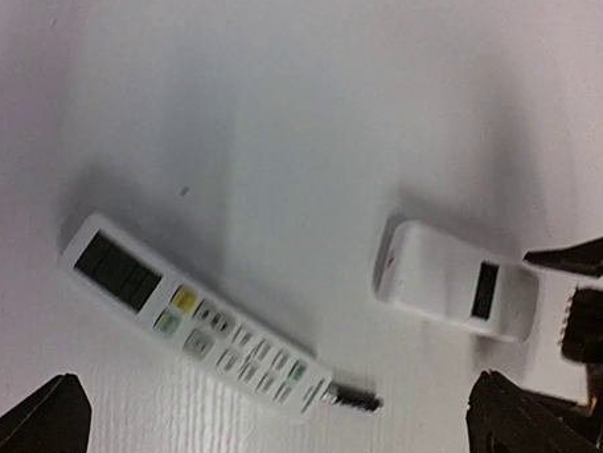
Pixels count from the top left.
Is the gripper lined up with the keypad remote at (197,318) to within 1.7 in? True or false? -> false
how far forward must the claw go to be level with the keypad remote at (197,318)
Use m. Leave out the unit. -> 0.096
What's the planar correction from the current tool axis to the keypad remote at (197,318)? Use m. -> 0.038 left / 0.062 down
